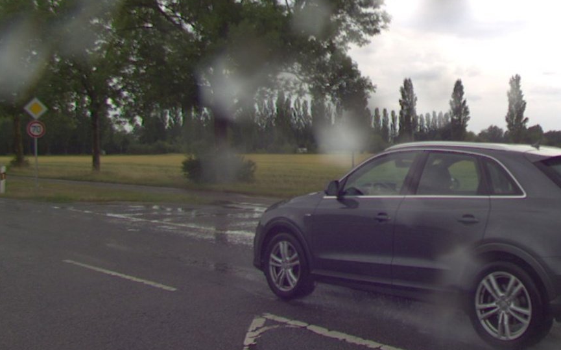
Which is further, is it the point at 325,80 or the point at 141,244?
the point at 325,80

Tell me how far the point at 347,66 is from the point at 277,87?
10.6 metres

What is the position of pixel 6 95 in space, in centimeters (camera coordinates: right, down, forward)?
(-1512, -446, 3987)

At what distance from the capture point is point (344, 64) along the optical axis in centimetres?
2582

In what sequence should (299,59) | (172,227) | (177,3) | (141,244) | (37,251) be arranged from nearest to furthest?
(37,251) → (141,244) → (172,227) → (299,59) → (177,3)

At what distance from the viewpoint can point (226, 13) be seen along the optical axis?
2589cm

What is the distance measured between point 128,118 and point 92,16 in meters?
9.80

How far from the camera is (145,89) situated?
114 ft

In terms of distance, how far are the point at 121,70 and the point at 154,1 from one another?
21.3 feet

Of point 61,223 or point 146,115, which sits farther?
point 146,115

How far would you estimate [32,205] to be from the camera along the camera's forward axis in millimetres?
21859

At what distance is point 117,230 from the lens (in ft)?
44.9

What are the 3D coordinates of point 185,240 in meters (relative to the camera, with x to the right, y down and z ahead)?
(-1.60, 1.11, 11.98)

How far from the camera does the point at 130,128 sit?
4103cm

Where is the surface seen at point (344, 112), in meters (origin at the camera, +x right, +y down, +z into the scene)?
(2.64, -2.49, 26.42)

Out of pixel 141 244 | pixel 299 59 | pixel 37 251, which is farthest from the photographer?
pixel 299 59

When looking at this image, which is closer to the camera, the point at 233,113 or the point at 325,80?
the point at 325,80

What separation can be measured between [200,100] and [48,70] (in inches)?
704

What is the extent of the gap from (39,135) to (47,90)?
13.5 meters

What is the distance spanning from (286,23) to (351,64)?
9.71 feet

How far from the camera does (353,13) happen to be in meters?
28.5

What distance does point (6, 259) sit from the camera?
383 inches

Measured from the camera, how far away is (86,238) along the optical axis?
1227 centimetres
